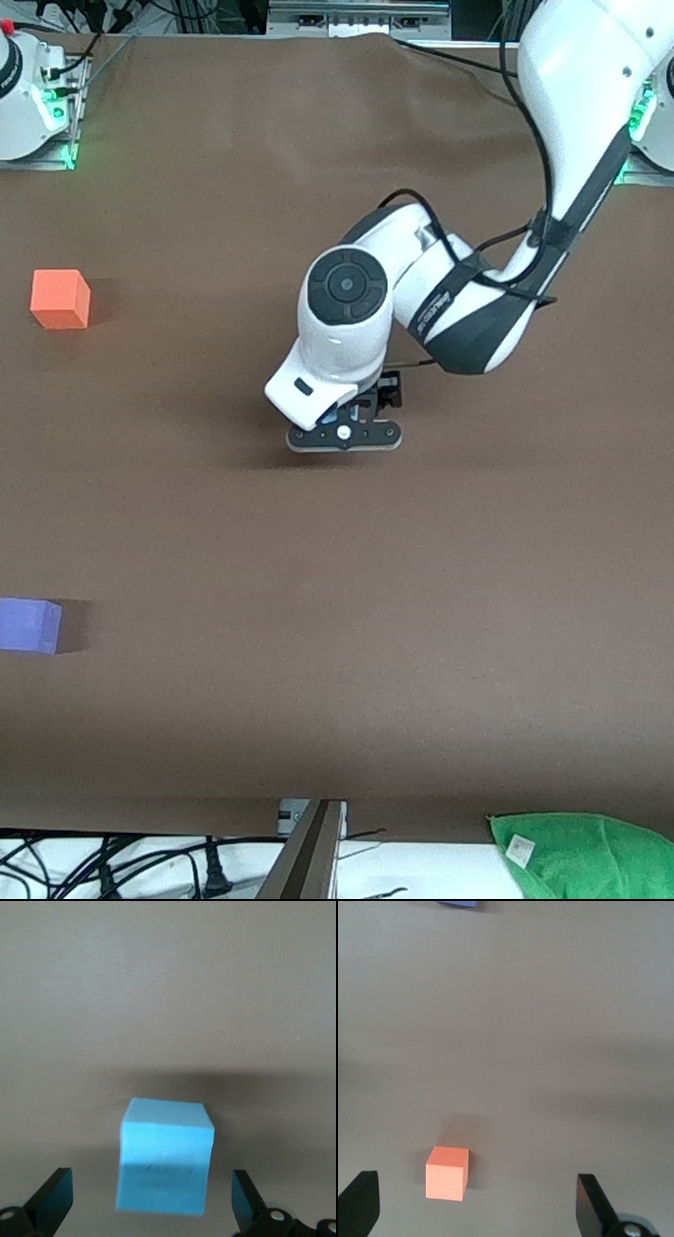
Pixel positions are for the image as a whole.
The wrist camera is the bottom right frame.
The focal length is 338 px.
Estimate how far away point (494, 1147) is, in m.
0.58
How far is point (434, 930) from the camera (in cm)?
49.1
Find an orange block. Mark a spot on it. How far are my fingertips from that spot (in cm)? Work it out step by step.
Where the fingertips would meet: at (480, 1179), depth ≈ 16.4 cm
Orange block: at (446, 1173), depth ≈ 53.4 cm
Forward = object depth − fingertip depth = 53.4 − 16.4 = 37.0 cm
Right of the fingertips ≈ -7.9 cm
Down from the fingertips ≈ 12.4 cm
Total distance = √(forward² + right² + down²) = √(37.0² + (-7.9)² + 12.4²) = 39.8 cm
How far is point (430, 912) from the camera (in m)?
0.48
